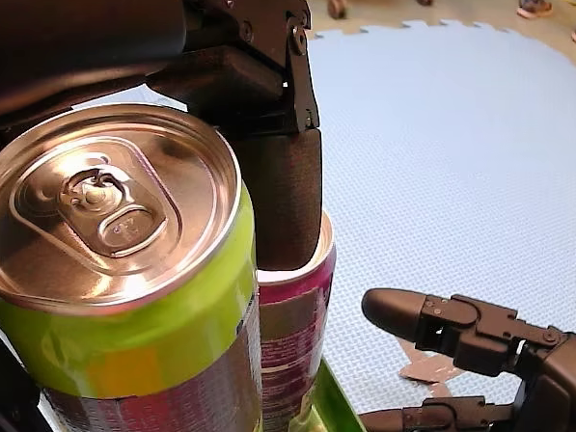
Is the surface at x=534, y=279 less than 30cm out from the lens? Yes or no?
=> no
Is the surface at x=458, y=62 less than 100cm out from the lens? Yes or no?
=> yes
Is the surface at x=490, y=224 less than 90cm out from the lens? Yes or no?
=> yes
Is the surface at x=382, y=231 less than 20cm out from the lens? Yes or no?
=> no
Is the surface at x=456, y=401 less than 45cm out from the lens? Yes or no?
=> yes
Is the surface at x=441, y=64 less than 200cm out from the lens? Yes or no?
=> yes
